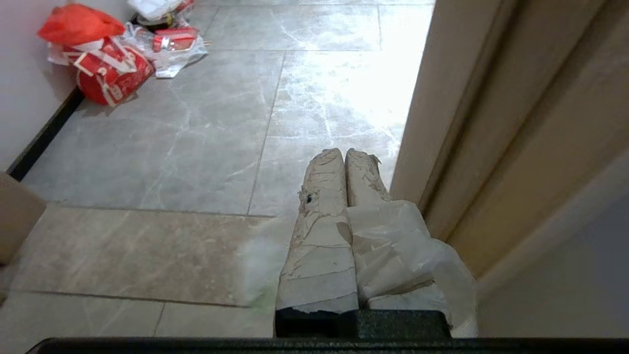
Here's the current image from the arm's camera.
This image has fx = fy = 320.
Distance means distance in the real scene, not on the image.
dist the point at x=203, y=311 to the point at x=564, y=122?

76.4 cm

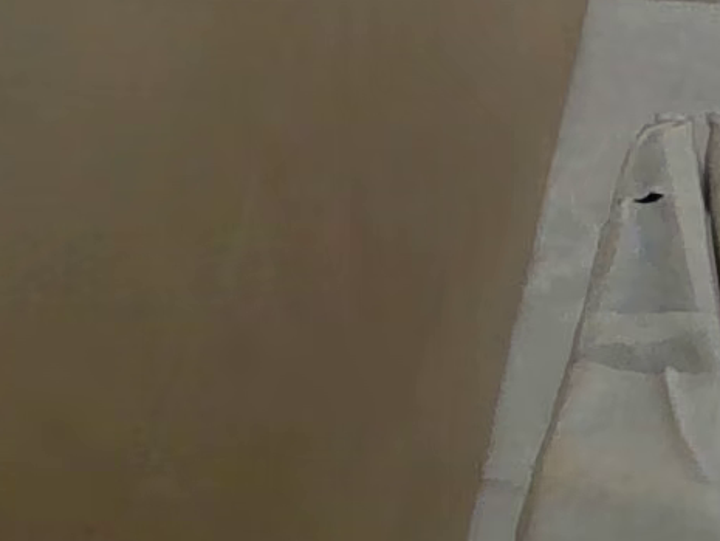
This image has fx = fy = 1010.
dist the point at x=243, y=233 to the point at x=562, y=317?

55.7 cm

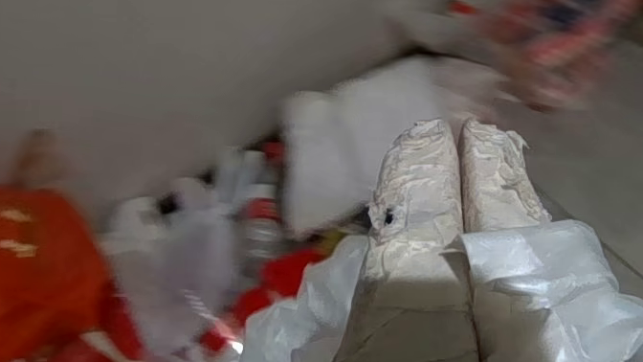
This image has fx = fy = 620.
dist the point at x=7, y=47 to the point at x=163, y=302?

32.5 cm

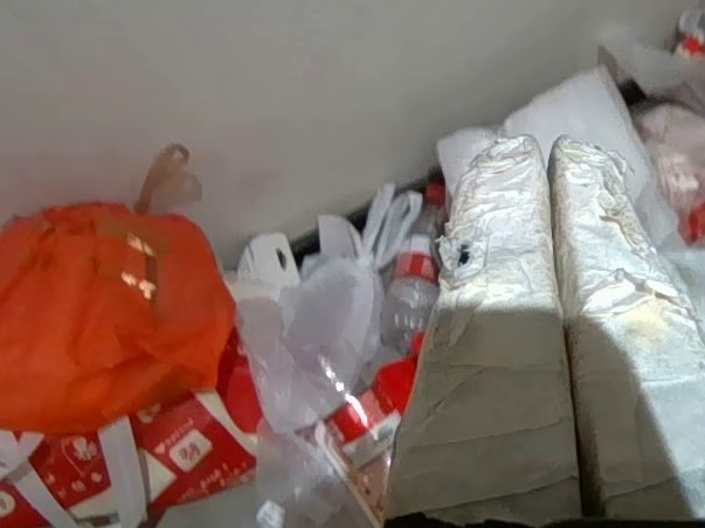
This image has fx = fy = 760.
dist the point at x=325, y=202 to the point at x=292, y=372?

22.1 cm

